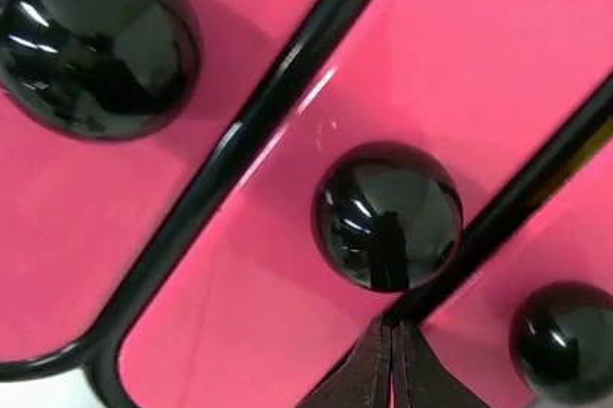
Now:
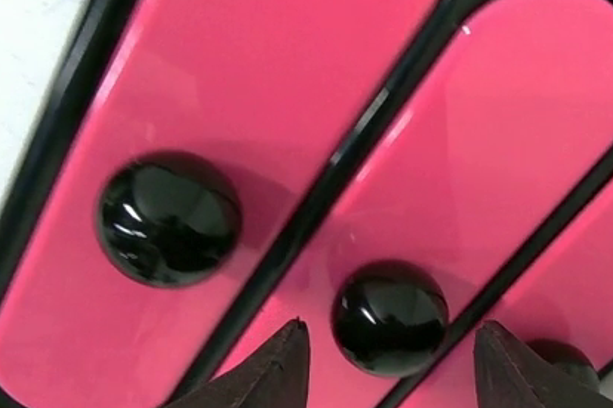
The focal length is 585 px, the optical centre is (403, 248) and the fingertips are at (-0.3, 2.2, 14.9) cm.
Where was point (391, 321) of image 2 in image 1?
[392, 219]
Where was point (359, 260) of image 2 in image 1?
[347, 144]
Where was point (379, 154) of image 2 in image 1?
out of view
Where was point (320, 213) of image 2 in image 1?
[303, 70]
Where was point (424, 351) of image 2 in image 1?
[431, 260]
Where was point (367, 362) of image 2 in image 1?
[359, 271]
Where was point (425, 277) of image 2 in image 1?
[436, 166]
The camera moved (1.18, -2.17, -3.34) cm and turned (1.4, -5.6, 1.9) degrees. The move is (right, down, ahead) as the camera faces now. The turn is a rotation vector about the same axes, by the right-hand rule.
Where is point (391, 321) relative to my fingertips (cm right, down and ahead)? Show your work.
In image 1: (392, 219)
Lens distortion: small
With the camera's turn undone = (392, 219) rotated by (-1.4, 5.6, -1.9) degrees = (449, 233)
Shift in y = 233 - 321 = -88 px
Pixels from centre = 233 - 248 = -15 px
Depth = (focal length · move down - pixels from centre · move ahead) / shift = (585 · (-2.17) - (-15) · (-3.34)) / (-88) = (-1269.45 - 50.1) / (-88) = -1319.55 / (-88) = 15.0 cm
Right of the camera = (x - centre x) · depth / focal length = (391 - 403) · 15.0 / 585 = -0.3 cm
Down from the camera = (y - centre y) · depth / focal length = (321 - 248) · 15.0 / 585 = 1.9 cm
Offset = (right, down, depth) - fingertips = (-0.3, 1.9, 15.0) - (-0.3, 2.2, 14.9) = (0.0, -0.3, 0.1) cm
Between the fingers? yes
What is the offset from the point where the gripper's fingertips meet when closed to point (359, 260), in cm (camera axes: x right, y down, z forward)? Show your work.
In image 1: (347, 144)
Lens distortion: small
With the camera's turn undone = (347, 144) rotated by (-1.4, 5.6, -1.9) degrees = (401, 160)
Shift in y = 160 - 260 = -100 px
Pixels from centre = 160 - 248 = -88 px
Depth = (focal length · move down - pixels from centre · move ahead) / shift = (585 · (-2.17) - (-88) · (-3.34)) / (-100) = (-1269.45 - 293.92) / (-100) = -1563.37 / (-100) = 15.6 cm
Right of the camera = (x - centre x) · depth / focal length = (359 - 403) · 15.6 / 585 = -1.2 cm
Down from the camera = (y - centre y) · depth / focal length = (260 - 248) · 15.6 / 585 = 0.3 cm
Offset = (right, down, depth) - fingertips = (-1.2, 0.3, 15.6) - (-0.3, 2.2, 14.9) = (-0.9, -1.9, 0.7) cm
Between the fingers? no
